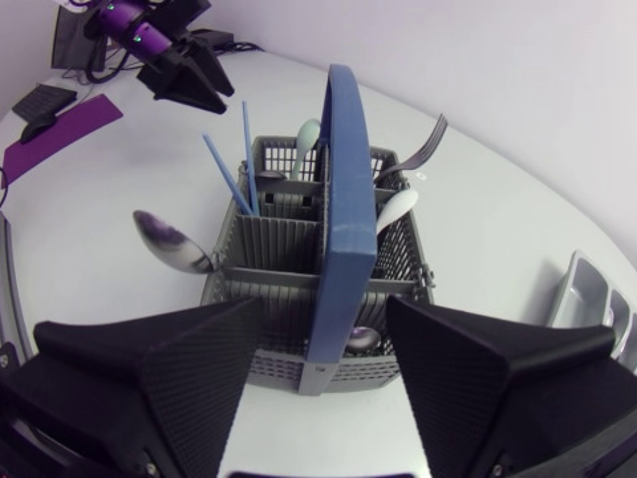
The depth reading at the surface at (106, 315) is 10.6 in.
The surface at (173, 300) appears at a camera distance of 11.6 in.
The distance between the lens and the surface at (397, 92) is 27.7 in.
